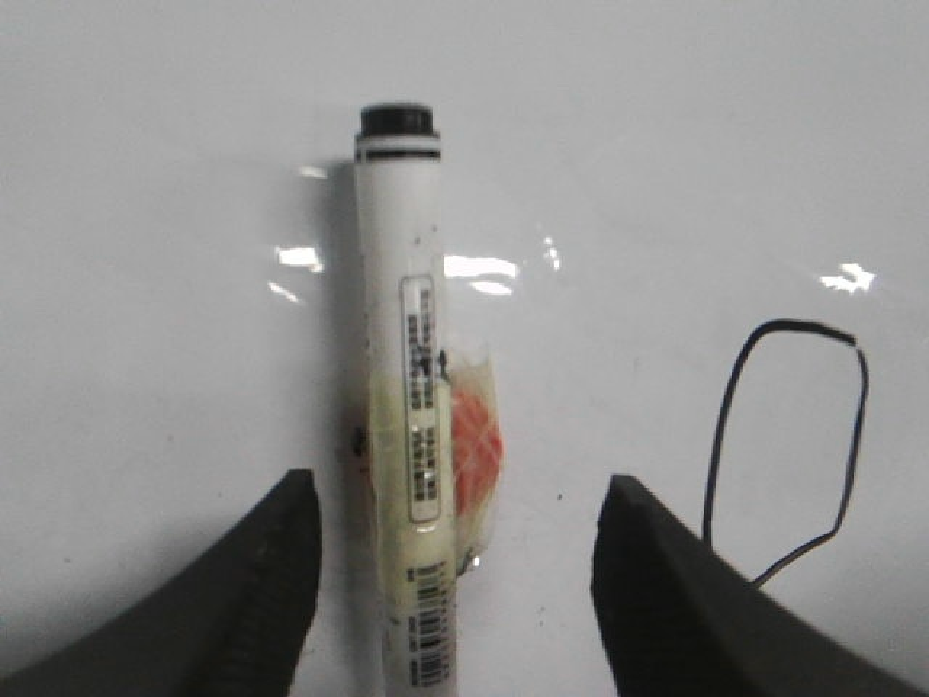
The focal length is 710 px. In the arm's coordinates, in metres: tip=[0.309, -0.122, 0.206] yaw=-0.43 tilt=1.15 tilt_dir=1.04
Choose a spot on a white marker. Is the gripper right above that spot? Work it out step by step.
White marker: at (398, 141)
Spot straight below the gripper: (435, 575)
Offset right in the picture ≈ -0.021 m
Offset up in the picture ≈ 0.040 m
Picture right, in the arm's axes = (cos(yaw), sin(yaw)) = (cos(-0.43), sin(-0.43)) = (0.909, -0.417)
Picture up, in the arm's axes = (-sin(yaw), cos(yaw)) = (0.417, 0.909)
Move = offset right × picture right + offset up × picture up = -0.021 × (0.909, -0.417) + 0.040 × (0.417, 0.909) = (-0.002, 0.045) m
Goal = tip + move = (0.309, -0.122) + (-0.002, 0.045) = (0.307, -0.077) m
Distance to move = √((-0.002)² + 0.045²) = 0.045 m
Lined up (within 0.02 m)? 0.045 ≥ 0.02, so no
